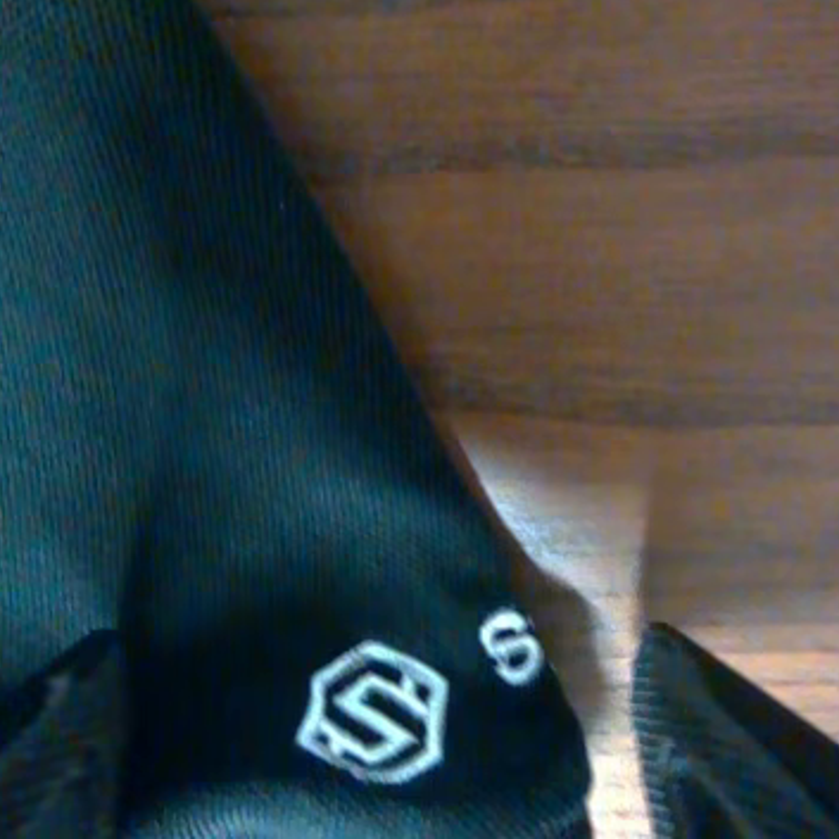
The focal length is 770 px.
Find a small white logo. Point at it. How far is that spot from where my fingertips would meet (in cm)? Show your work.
Where the fingertips would meet: pixel (373, 690), depth ≈ 9.5 cm
Small white logo: pixel (374, 718), depth ≈ 9.6 cm
Forward = object depth − fingertip depth = 9.6 − 9.5 = 0.1 cm
Right of the fingertips ≈ 0.0 cm
Down from the fingertips ≈ 0.4 cm
Distance = √(forward² + right² + down²) = √(0.1² + 0.0² + 0.4²) = 0.4 cm
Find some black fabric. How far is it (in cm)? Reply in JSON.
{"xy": [27, 419], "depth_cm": 9.3}
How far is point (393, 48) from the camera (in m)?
0.08
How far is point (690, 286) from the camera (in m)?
0.09
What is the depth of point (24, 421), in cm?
9.3
